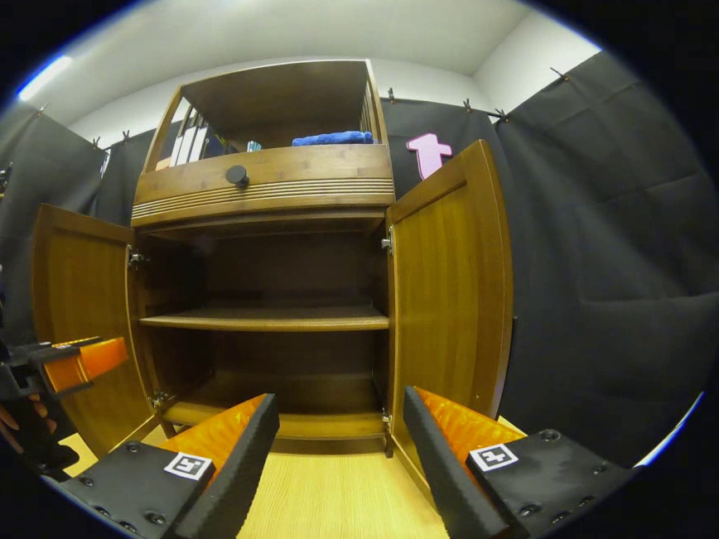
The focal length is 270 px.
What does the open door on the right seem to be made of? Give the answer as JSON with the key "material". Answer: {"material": "wood"}
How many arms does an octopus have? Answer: Eight arms.
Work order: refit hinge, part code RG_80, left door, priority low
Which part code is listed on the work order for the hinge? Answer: The part code listed for the hinge is RG_80.
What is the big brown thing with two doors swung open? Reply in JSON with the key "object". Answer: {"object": "cabinet"}
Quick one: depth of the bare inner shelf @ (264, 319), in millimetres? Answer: 172 mm
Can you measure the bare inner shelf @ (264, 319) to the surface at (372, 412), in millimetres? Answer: 128 mm
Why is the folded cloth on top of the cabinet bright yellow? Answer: It's blue, not yellow.
